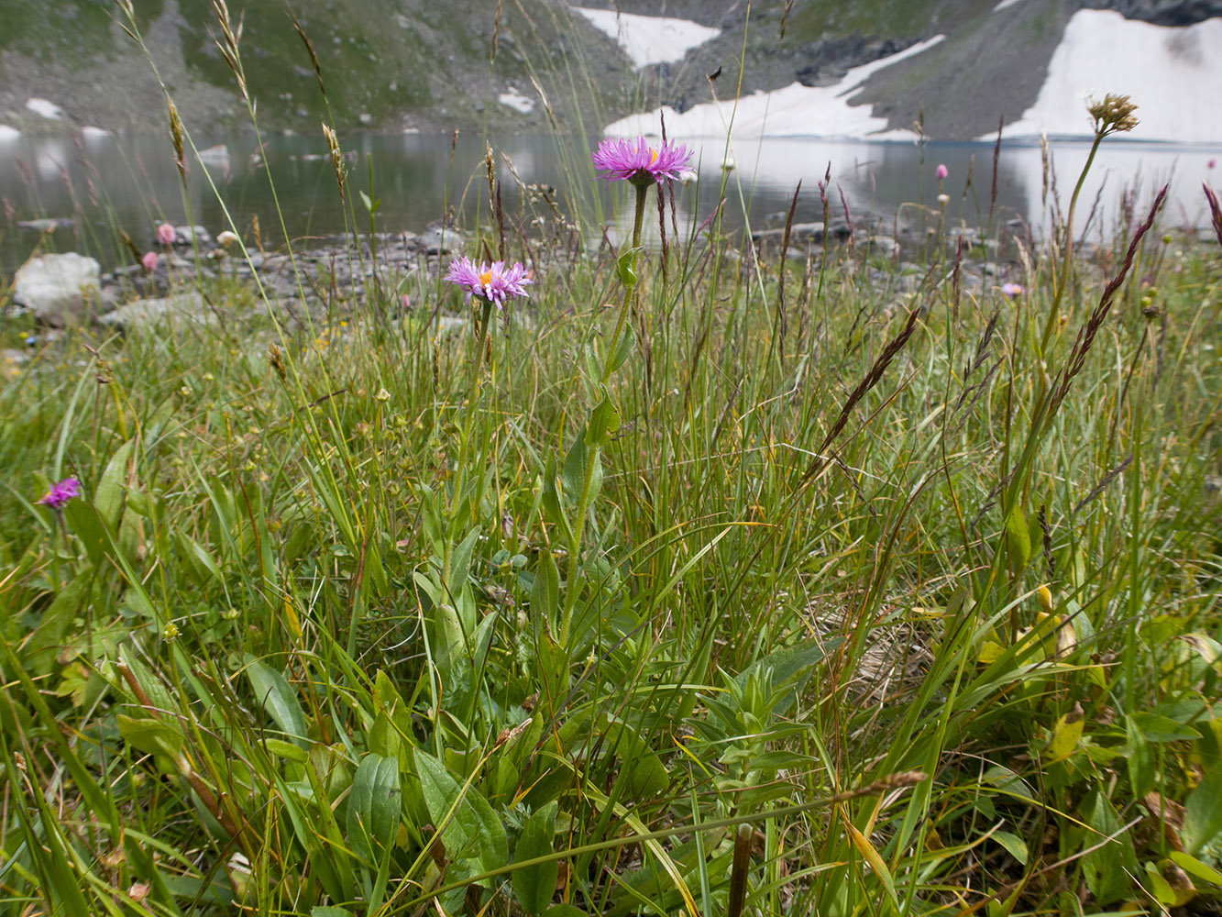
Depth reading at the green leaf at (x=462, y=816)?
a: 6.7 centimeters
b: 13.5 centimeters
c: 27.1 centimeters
c: 27.1 centimeters
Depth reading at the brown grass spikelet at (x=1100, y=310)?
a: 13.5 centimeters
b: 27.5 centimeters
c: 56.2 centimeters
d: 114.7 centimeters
b: 27.5 centimeters
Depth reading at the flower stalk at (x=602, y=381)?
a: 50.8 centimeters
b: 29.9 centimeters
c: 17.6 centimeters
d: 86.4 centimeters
b: 29.9 centimeters
